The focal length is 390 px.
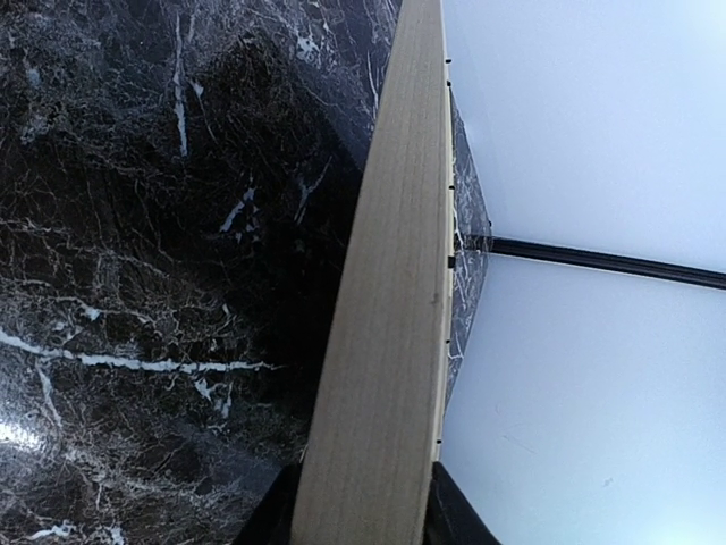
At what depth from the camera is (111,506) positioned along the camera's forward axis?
178 mm

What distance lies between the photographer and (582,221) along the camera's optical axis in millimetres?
749

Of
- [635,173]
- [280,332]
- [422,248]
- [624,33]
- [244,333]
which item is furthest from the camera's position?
[635,173]

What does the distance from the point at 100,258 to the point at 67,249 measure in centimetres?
1.9

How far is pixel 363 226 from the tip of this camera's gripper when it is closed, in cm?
6.7

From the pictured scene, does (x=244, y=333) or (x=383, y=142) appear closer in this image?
(x=383, y=142)

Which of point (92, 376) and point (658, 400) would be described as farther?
point (658, 400)

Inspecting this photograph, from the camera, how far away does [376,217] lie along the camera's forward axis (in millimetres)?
104

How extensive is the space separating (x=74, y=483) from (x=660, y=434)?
956mm

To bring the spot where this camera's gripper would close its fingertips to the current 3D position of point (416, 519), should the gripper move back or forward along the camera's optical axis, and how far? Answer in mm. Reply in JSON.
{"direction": "back", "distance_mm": 26}

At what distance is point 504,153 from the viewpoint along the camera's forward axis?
2.198 ft

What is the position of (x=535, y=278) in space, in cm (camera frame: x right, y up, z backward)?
(45.2, -1.2, -89.3)

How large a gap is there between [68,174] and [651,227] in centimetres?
91.9

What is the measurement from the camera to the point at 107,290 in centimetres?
17.4

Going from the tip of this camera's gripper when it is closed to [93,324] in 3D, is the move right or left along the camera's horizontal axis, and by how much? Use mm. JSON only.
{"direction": "left", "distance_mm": 137}

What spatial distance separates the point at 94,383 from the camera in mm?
171

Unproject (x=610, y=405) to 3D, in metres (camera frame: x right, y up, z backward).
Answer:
(0.560, -0.287, -0.684)

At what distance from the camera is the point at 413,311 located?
0.089 m

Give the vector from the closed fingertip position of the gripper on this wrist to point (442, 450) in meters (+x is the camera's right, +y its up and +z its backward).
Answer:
(0.201, -0.345, -0.712)

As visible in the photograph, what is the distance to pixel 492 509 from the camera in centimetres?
69.4

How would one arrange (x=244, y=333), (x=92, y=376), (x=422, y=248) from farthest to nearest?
(x=244, y=333)
(x=92, y=376)
(x=422, y=248)

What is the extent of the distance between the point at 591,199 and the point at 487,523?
0.712 metres

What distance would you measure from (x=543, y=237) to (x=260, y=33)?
32.72 inches

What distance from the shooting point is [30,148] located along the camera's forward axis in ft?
0.417

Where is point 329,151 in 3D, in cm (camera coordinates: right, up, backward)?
(-2.0, 10.3, -31.7)

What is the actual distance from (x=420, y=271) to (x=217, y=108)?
187 mm

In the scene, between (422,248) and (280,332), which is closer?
(422,248)
